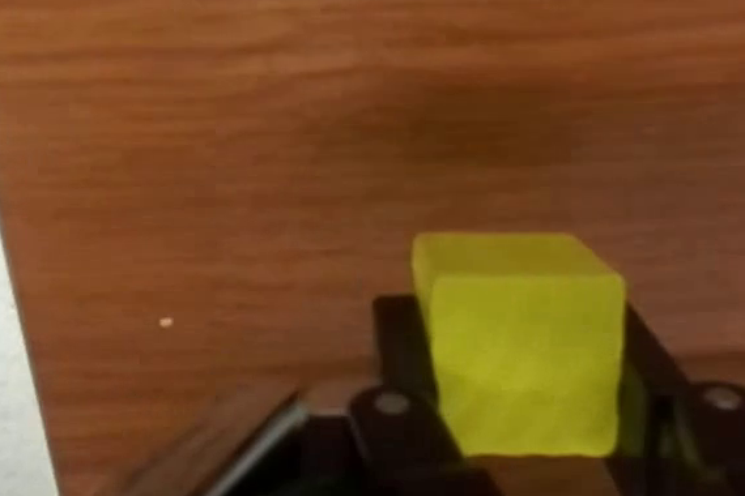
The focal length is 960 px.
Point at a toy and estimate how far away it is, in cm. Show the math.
Position in the image: (528, 366)
Opposite edges: (429, 345), (624, 345)
Span in the image = 624 - 429 = 195 px
True span ≈ 2.9 cm
Distance = focal length * true span / span in the image = 960 * 2.9 / 195 = 14.3 cm
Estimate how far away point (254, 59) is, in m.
0.193
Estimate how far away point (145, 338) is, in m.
0.221
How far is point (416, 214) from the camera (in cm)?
20.3
